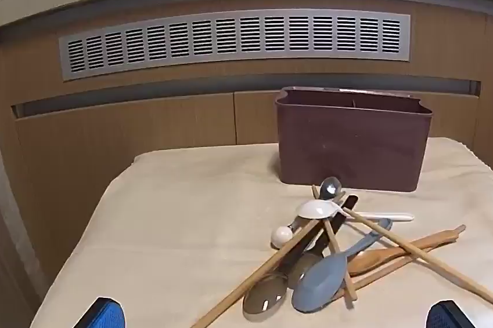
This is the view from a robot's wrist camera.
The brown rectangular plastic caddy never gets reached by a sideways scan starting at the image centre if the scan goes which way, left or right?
left

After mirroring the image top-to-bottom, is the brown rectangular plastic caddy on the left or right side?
right

